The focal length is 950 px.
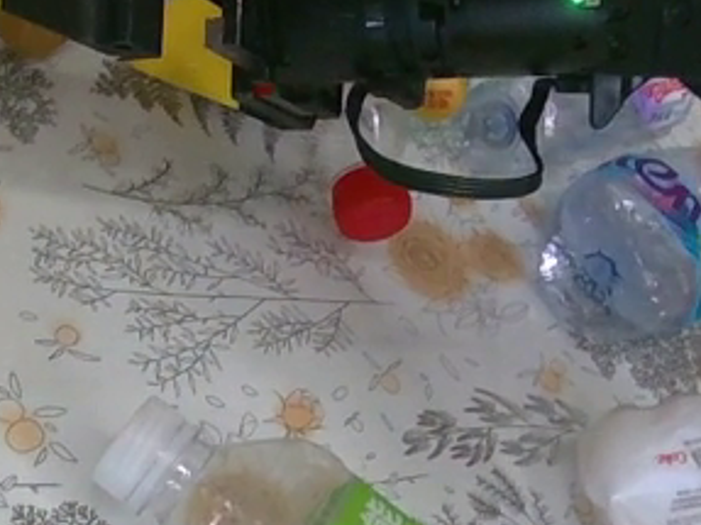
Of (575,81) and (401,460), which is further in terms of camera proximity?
(401,460)

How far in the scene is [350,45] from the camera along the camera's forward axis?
304 mm

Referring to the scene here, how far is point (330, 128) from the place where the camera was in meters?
0.461

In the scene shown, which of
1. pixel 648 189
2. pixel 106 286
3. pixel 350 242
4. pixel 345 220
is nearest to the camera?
pixel 106 286

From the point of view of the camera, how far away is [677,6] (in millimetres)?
258

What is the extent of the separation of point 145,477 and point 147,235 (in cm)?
12.5

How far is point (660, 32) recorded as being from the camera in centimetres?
26.2

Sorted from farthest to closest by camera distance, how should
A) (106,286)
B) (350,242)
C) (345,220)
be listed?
(350,242) > (345,220) > (106,286)

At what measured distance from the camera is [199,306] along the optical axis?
359 millimetres

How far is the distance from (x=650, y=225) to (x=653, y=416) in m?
0.109

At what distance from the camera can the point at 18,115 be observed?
1.208ft

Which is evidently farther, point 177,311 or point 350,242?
point 350,242

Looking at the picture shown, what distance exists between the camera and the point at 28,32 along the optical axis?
0.382 meters

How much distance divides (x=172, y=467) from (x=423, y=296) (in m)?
0.184

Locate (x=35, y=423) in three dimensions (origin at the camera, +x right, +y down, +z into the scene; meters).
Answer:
(-0.102, 0.052, 0.296)

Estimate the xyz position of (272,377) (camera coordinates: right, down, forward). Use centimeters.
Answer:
(-3.0, 4.4, 35.7)

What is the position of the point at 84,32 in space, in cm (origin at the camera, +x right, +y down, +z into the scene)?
(-7.8, -6.6, 28.0)

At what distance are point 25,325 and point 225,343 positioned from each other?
0.076 meters

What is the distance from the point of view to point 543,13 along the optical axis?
0.274 metres

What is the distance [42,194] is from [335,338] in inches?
5.00

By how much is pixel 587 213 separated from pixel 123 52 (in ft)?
0.812

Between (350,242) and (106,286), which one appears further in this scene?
(350,242)

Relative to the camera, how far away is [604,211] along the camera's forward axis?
458mm
